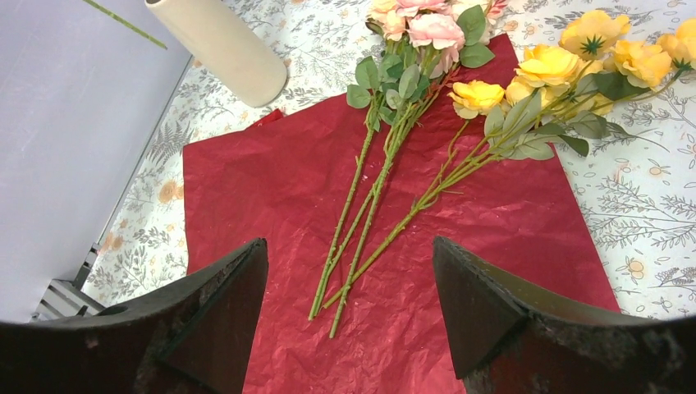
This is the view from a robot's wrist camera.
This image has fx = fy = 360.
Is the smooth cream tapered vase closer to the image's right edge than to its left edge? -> No
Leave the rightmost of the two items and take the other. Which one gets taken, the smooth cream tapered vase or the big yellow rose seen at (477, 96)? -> The smooth cream tapered vase
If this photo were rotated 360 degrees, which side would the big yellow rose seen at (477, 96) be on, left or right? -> Right
